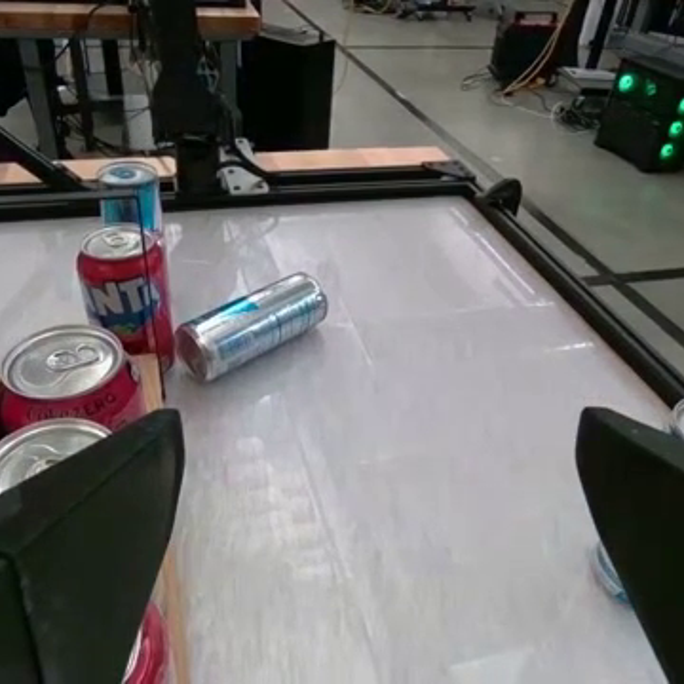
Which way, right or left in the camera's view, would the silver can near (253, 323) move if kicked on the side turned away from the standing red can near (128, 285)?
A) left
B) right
A) left
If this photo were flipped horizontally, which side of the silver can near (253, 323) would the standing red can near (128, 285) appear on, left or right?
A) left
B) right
B) right
